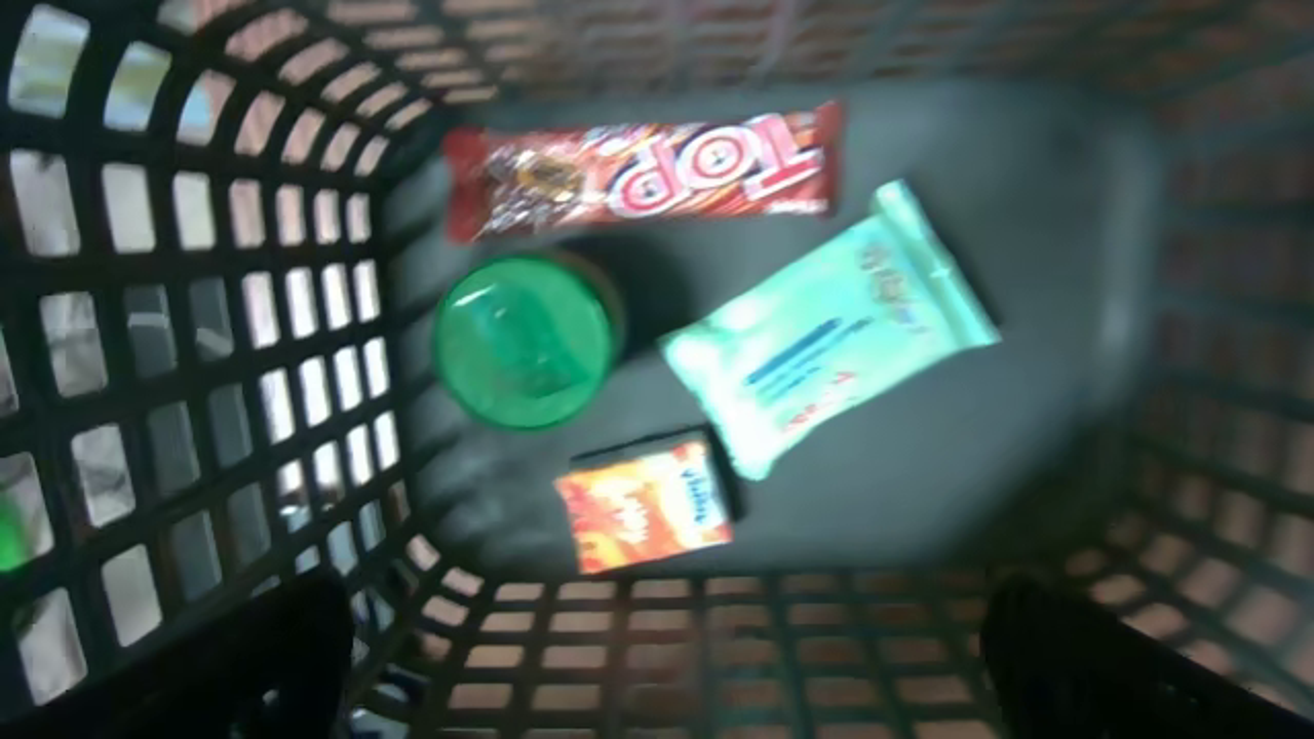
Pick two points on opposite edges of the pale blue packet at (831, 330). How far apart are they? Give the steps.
True size ≈ 13.0 cm
Endpoints: (705, 409), (950, 257)
Size in the image = √((950 − 705)² + (409 − 257)²) = 288 px
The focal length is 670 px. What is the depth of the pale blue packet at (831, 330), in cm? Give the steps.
Depth = focal length × true size ÷ size in the image = 670 × 13.0 ÷ 288 = 30.2 cm
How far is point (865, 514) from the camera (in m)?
0.338
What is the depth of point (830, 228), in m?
0.310
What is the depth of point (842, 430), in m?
0.330
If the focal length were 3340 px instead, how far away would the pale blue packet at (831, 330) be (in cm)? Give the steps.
Depth = focal length × true size ÷ size in the image = 3340 × 13.0 ÷ 288 = 150.8 cm
